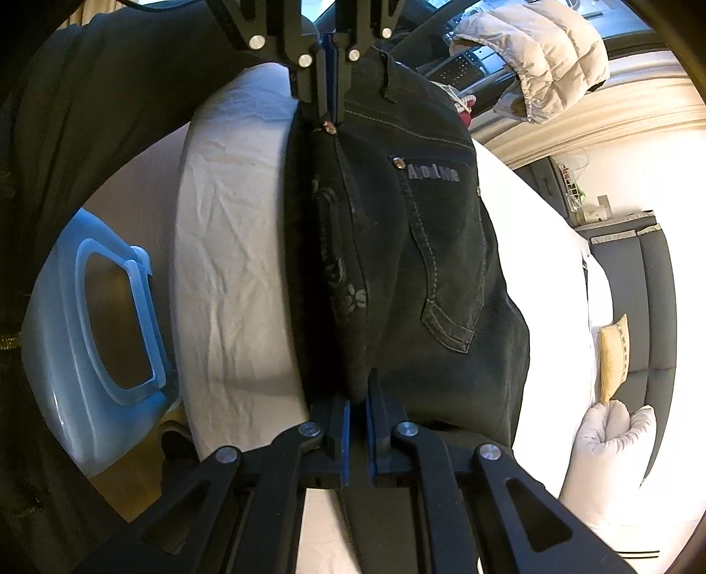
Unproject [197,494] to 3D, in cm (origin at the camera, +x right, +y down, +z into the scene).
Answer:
(-4.2, 5.1, 5.1)

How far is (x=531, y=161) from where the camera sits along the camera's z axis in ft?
4.951

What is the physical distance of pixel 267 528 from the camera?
0.040m

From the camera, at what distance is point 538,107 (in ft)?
2.537

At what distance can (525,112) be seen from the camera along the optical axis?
843mm

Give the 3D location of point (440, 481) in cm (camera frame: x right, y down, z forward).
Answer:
(2.1, 4.3, 5.3)

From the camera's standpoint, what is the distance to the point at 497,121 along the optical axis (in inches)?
52.04

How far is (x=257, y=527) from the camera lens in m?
0.040

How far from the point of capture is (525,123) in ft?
4.021

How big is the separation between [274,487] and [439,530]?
40 millimetres

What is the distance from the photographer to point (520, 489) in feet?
0.159

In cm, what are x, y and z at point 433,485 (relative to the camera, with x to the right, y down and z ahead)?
(1.9, 4.3, 5.2)

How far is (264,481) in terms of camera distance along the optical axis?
0.056 metres
